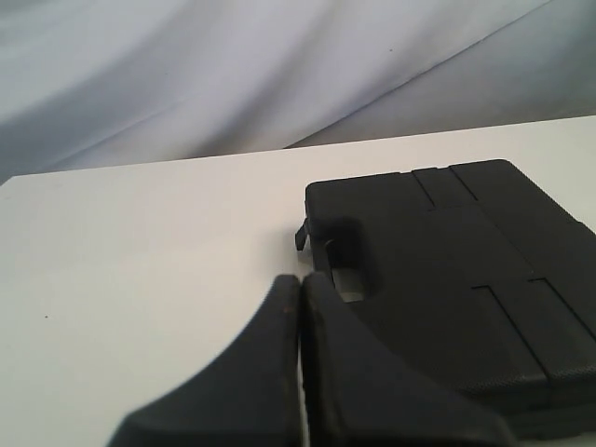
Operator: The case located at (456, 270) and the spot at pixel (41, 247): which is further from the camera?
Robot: The spot at pixel (41, 247)
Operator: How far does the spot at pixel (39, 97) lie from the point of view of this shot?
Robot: 89.0 cm
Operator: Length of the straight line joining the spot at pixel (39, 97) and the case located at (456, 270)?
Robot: 87.3 cm
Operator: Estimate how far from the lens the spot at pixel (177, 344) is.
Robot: 37.8 cm
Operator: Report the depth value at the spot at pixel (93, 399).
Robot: 34.1 cm
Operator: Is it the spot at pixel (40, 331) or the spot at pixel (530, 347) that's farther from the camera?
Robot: The spot at pixel (40, 331)
